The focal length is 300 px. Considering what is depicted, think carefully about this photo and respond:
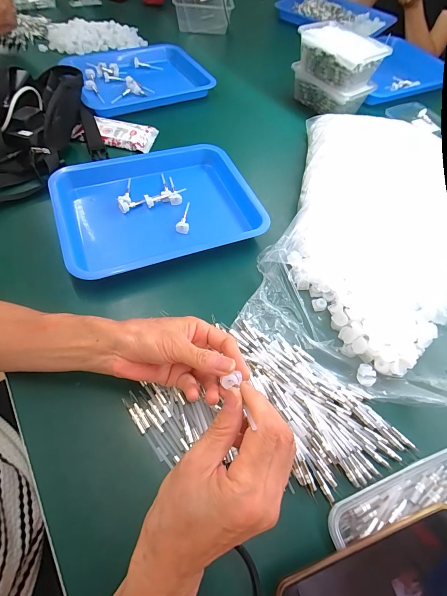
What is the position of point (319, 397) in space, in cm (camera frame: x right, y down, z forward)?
(10.5, 10.9, 32.7)

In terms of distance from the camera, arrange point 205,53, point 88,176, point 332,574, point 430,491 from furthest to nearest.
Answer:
point 205,53 > point 88,176 > point 430,491 > point 332,574

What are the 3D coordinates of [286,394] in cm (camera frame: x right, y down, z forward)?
(6.8, 10.4, 32.1)

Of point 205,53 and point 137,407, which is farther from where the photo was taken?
point 205,53

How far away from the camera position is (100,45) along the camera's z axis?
0.74 metres

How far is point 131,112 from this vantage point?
2.000 ft

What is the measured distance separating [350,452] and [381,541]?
0.242 ft

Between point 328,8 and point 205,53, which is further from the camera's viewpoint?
point 328,8

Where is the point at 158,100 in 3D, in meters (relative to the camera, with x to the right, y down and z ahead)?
(-0.133, -0.405, 0.612)

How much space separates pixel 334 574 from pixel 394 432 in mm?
151

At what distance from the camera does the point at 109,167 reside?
481 mm

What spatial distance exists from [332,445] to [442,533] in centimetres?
10.0

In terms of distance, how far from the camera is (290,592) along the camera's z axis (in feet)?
0.72

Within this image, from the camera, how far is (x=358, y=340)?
359 mm

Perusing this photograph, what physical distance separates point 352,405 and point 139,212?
0.40 m

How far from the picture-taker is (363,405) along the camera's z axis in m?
0.33

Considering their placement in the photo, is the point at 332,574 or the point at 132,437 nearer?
the point at 332,574

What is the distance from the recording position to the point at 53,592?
325 millimetres

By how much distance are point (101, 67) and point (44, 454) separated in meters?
0.75

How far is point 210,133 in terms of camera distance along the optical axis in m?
0.65

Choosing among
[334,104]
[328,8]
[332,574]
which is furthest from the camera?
[328,8]

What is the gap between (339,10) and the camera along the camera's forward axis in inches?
40.10

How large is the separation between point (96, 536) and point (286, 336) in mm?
273
